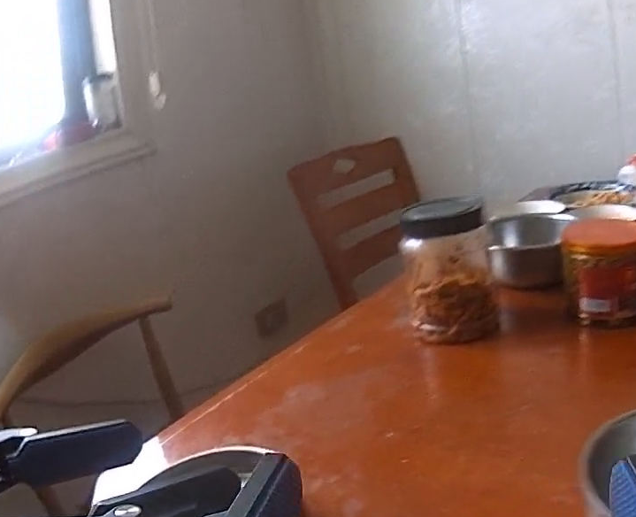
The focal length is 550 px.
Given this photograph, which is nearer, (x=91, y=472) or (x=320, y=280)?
(x=91, y=472)

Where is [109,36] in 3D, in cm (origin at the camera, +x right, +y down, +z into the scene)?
(-50.1, -50.2, 111.9)

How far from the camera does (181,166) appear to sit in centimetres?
130.3

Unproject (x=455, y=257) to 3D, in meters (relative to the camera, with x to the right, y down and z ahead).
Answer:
(0.137, -0.002, 0.536)

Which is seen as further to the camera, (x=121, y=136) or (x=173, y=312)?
(x=173, y=312)

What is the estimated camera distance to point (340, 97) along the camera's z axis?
5.334 ft

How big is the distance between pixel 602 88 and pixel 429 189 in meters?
0.570

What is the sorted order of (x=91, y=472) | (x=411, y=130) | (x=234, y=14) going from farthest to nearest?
(x=411, y=130)
(x=234, y=14)
(x=91, y=472)

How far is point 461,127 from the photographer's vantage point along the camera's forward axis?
1.400 meters

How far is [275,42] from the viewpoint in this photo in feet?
4.913

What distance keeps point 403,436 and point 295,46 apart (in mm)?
1384

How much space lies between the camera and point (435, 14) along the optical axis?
4.400ft

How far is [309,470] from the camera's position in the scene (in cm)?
41.1

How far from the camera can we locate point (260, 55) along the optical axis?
1461mm

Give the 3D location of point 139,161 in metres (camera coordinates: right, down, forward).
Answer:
(-0.422, -0.226, 1.213)

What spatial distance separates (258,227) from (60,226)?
0.579 m

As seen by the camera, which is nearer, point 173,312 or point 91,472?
point 91,472

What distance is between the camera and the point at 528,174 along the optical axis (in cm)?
131.7

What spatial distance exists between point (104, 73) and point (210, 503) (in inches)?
47.57

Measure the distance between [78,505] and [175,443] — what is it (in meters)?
0.726

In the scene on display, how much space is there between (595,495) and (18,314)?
3.567 feet

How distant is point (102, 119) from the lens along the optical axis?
115.4 centimetres

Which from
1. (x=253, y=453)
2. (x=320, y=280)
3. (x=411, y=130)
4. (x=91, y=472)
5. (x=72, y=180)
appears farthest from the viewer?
(x=320, y=280)
